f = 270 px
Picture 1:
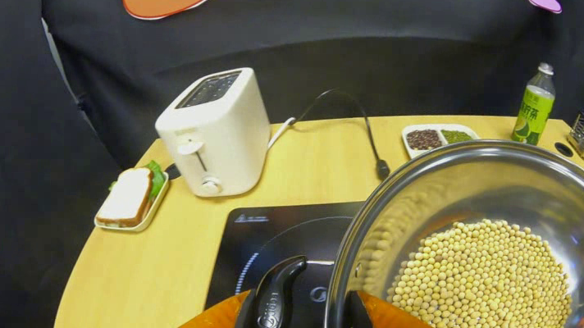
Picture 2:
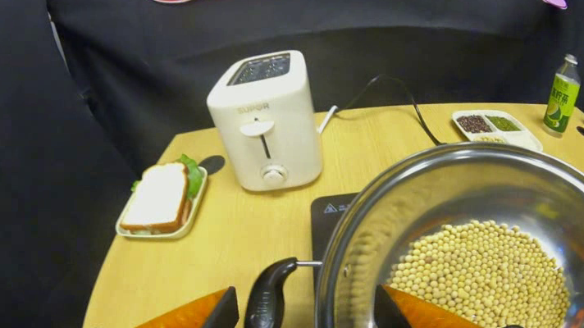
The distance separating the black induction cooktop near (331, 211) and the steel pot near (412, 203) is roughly 0.10 m.
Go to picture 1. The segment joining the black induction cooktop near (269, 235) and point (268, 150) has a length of 0.26 m.
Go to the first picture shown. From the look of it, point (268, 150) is 0.51 m from the camera.
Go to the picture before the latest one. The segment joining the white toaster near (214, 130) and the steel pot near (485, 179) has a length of 0.31 m.
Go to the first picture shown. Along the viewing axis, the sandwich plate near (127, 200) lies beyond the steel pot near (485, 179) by 0.22 m.
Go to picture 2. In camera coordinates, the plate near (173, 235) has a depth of 0.32 m.
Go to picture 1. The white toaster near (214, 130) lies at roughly 0.33 m from the camera.
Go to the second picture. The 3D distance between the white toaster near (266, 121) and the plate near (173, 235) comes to 0.21 m.
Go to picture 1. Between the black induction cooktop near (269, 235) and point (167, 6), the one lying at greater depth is point (167, 6).
